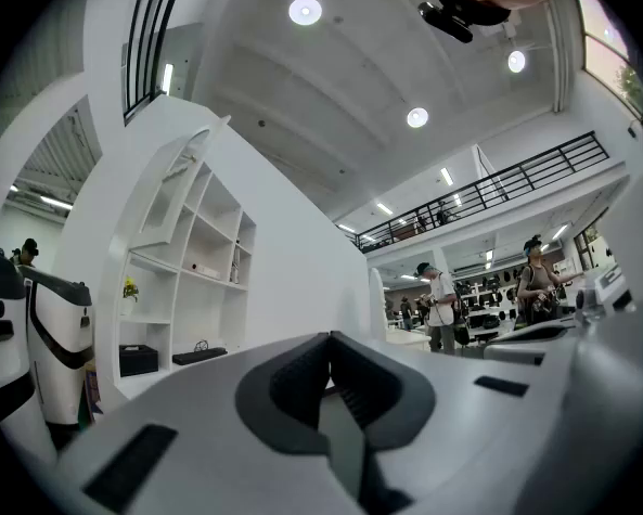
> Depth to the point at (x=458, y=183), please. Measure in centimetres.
443.3 cm
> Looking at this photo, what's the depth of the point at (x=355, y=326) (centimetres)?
221.0 cm
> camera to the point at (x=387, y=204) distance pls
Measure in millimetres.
6254 mm
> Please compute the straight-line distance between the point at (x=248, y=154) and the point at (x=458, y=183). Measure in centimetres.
641.1 cm
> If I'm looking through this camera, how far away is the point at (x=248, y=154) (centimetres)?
189.6 cm
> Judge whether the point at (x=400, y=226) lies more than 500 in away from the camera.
no
